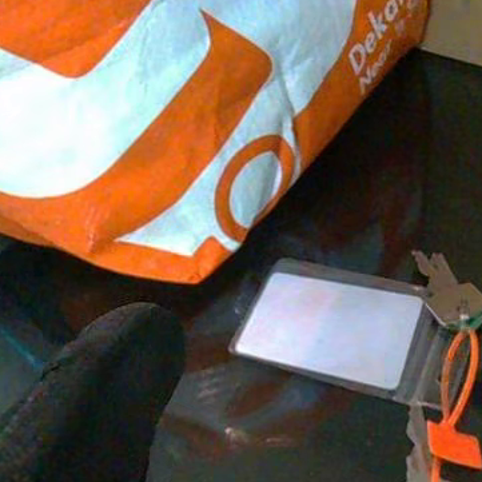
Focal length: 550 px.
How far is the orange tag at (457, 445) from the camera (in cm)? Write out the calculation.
Real size ≈ 2.2 cm
Opposite edges: (429, 438), (481, 452)
Size in pixels = √((481 − 429)² + (452 − 438)²) = 54 px
Depth = focal length × real size / size in pixels = 550 × 2.2 / 54 = 22.4 cm
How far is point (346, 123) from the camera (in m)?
0.356
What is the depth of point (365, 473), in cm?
22.6
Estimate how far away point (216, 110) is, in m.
0.246
